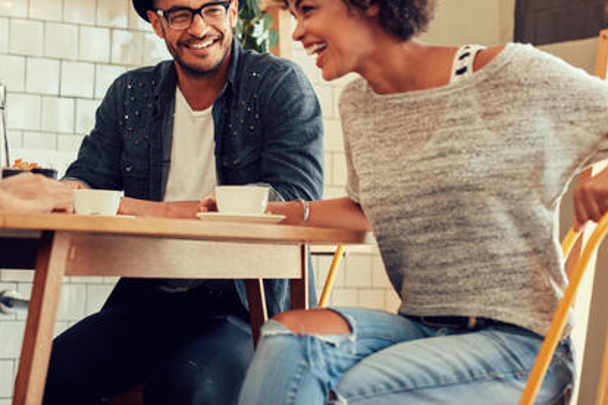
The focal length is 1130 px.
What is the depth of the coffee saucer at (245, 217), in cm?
186.9
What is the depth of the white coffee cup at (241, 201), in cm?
192.8
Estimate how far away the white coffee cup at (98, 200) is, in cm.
187.7
